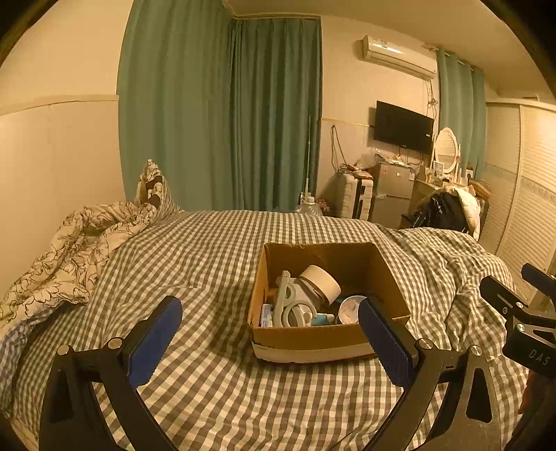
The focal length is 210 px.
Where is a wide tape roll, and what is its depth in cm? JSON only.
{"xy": [321, 281], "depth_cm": 34.5}
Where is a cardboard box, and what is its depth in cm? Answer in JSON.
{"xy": [358, 266], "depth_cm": 40.6}
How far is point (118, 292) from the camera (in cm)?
33.2
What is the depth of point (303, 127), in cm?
202.0
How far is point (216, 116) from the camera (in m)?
1.627
